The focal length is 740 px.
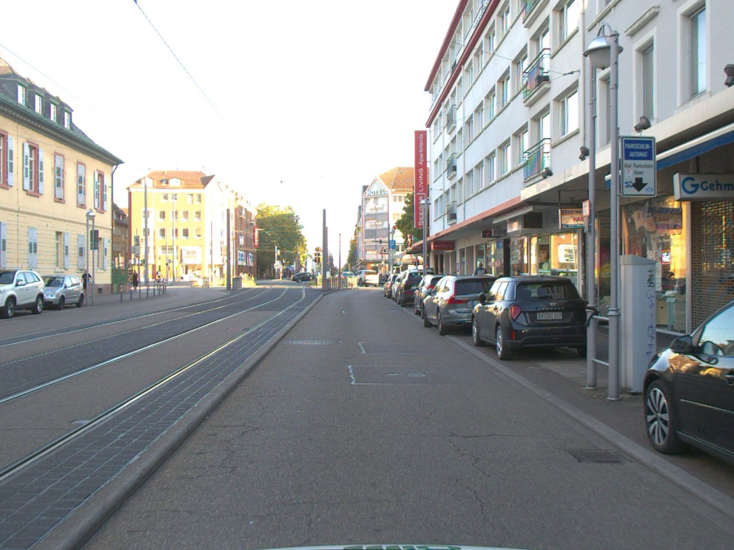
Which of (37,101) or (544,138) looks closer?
(544,138)

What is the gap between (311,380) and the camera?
35.1ft

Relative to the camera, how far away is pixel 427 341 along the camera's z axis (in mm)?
17011

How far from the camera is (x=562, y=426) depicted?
7763 mm

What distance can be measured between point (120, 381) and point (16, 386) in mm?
1267

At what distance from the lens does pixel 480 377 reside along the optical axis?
1107cm

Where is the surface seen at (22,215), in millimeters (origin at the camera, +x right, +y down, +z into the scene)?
(-17306, -2850, 37084)

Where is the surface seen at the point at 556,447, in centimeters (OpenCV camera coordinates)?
(175, 152, 685)

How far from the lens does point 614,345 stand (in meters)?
8.95

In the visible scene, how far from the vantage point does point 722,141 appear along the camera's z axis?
1007 cm

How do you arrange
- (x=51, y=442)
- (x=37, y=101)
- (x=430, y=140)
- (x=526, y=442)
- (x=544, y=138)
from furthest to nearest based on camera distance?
(x=430, y=140) → (x=37, y=101) → (x=544, y=138) → (x=526, y=442) → (x=51, y=442)

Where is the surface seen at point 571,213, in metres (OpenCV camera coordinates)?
(5.04, -1.44, 18.28)

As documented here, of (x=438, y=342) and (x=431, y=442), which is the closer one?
(x=431, y=442)

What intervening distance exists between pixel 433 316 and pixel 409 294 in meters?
12.9

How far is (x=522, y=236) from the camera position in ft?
93.9

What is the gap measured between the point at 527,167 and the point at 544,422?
21.0 m

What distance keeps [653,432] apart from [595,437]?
1.92ft

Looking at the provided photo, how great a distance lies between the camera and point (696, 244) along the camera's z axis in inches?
562

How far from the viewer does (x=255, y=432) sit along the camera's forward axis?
285 inches

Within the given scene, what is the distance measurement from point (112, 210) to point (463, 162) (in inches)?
981

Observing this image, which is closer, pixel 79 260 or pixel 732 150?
pixel 732 150

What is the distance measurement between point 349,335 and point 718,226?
8.71 m

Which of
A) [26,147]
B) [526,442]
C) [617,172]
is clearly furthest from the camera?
[26,147]
